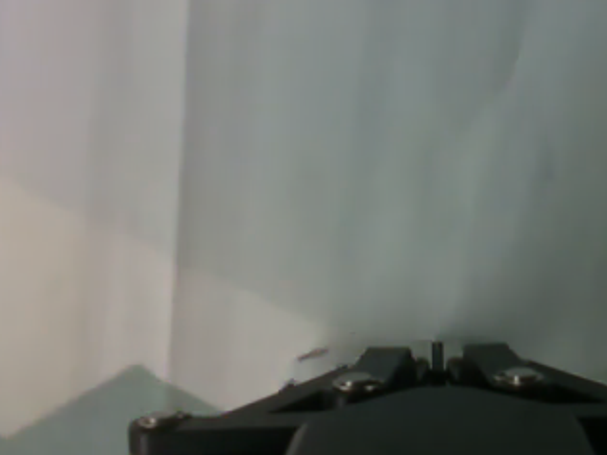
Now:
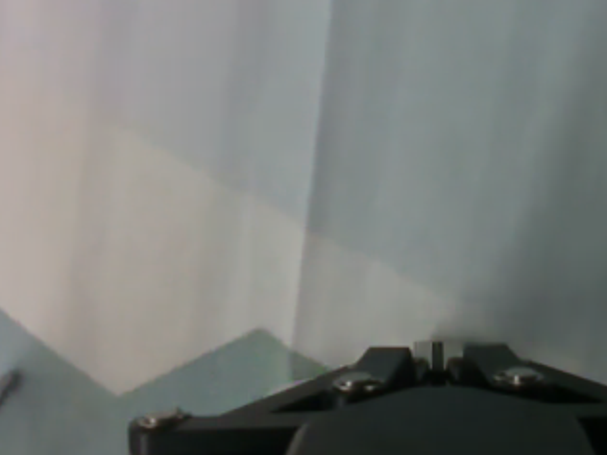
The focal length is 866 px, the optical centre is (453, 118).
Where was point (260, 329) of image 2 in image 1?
[136, 365]
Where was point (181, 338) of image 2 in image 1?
[61, 378]
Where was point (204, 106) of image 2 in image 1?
[68, 148]
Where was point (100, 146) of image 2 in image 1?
out of view
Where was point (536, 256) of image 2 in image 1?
[400, 277]
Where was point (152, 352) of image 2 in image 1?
[34, 393]
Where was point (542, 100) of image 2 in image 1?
[393, 125]
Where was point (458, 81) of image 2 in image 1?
[311, 111]
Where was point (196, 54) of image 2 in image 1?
[58, 98]
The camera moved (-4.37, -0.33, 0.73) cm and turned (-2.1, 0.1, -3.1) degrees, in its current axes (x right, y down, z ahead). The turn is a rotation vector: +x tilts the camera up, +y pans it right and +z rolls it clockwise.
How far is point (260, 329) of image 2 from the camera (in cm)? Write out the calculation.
Match in image 1: (136, 365)
Lens distortion: small
With the camera's turn undone = (136, 365) rotated by (2.1, -0.1, 3.1) degrees = (125, 314)
Shift in x = 125 - 260 = -135 px
Pixels from centre = 125 - 453 = -328 px
Depth = (focal length * move right - pixels from centre * move ahead) / shift = (866 * (-4.37) - (-328) * 0.73) / (-135) = (-3784.42 - (-239.44)) / (-135) = -3544.98 / (-135) = 26.3 cm
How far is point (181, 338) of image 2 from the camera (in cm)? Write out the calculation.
Match in image 1: (61, 378)
Lens distortion: small
With the camera's turn undone = (61, 378) rotated by (2.1, -0.1, 3.1) degrees = (51, 323)
Shift in x = 51 - 181 = -130 px
Pixels from centre = 51 - 453 = -402 px
Depth = (focal length * move right - pixels from centre * move ahead) / shift = (866 * (-4.37) - (-402) * 0.73) / (-130) = (-3784.42 - (-293.46)) / (-130) = -3490.96 / (-130) = 26.9 cm
